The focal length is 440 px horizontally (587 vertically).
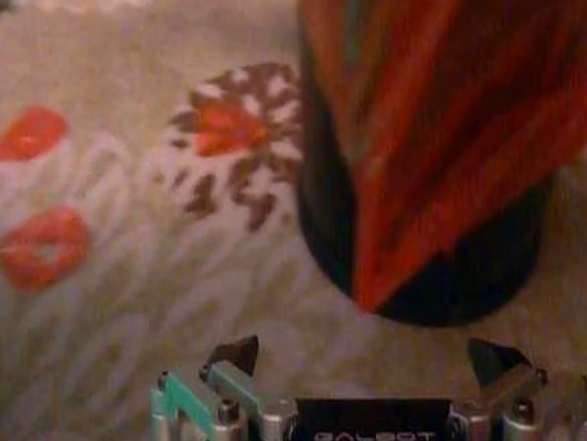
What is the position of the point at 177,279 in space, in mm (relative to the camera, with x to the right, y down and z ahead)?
(-109, 42, 431)

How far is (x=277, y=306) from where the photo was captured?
1.329 feet

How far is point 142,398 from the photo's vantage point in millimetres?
365

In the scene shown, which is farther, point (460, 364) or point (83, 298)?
point (83, 298)

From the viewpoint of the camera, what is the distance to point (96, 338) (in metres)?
0.399

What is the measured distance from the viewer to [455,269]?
1.040ft

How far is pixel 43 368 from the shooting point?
15.22 inches

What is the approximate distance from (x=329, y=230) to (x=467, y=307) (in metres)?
0.118

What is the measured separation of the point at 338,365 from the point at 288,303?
6.7 centimetres

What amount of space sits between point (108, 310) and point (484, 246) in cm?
32.7

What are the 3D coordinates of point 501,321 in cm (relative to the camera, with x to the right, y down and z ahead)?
(17.6, 6.4, 35.9)

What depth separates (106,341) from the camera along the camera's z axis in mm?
398

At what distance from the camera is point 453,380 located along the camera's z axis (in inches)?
14.00

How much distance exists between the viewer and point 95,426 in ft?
1.166

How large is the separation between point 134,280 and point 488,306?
0.320m
